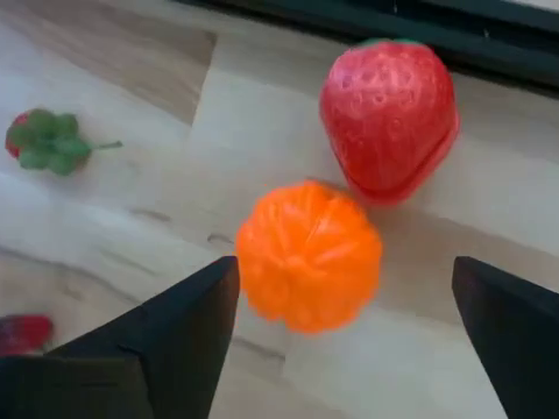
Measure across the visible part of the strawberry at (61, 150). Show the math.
Physical size ≈ 2.6 cm
Edge pixels: (57, 173), (69, 114)
Apparent size = √((69 - 57)² + (173 - 114)²) = 60 px
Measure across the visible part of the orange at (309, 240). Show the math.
Physical size ≈ 4.9 cm
Edge pixels: (309, 182), (309, 332)
Apparent size = 332 - 182 = 150 px
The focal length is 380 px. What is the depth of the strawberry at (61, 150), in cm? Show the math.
Distance from the camera = focal length · physical size / apparent size = 380 · 2.6 / 60 = 16.5 cm
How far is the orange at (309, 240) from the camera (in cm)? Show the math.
Distance from the camera = focal length · physical size / apparent size = 380 · 4.9 / 150 = 12.4 cm
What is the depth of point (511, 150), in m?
0.137
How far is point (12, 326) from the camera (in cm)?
16.5
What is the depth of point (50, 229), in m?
0.177
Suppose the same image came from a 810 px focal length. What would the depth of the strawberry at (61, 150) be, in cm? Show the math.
Distance from the camera = focal length · physical size / apparent size = 810 · 2.6 / 60 = 35.1 cm
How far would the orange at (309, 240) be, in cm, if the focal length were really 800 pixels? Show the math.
Distance from the camera = focal length · physical size / apparent size = 800 · 4.9 / 150 = 26.1 cm
